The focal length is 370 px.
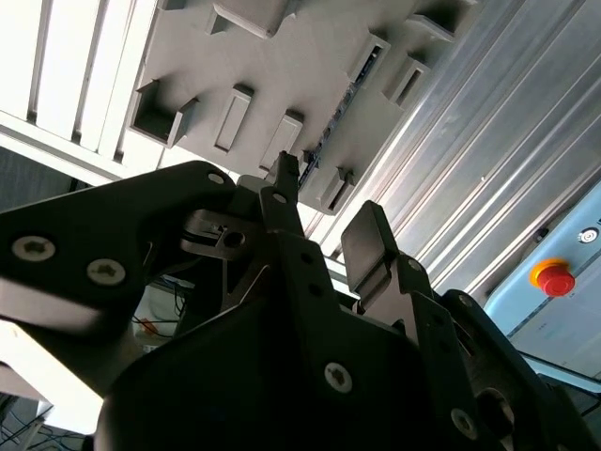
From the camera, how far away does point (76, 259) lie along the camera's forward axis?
67mm

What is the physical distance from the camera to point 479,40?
0.289 m

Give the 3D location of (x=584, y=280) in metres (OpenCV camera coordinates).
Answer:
(0.284, 0.058, 0.367)

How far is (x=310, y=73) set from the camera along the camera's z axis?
300 millimetres

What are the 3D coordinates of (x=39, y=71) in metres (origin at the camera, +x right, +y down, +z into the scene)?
(-0.220, -0.128, 0.311)

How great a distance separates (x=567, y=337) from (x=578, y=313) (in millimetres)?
38

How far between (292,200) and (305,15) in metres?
0.214

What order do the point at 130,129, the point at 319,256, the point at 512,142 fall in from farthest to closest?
the point at 512,142, the point at 130,129, the point at 319,256

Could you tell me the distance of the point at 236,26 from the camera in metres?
0.283

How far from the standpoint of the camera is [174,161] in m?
0.353

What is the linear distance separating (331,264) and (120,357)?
1.146 ft

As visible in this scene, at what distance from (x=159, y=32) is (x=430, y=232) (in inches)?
12.13

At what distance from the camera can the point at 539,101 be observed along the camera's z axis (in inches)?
12.31

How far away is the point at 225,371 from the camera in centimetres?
6.5

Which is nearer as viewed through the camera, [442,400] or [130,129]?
[442,400]

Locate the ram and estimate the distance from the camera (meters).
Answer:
[331,127], 0.321 meters

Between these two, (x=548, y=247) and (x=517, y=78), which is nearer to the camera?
(x=517, y=78)

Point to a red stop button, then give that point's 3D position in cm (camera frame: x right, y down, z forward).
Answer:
(554, 276), at (23.9, 5.1, 34.5)

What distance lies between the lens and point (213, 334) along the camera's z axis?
0.070m
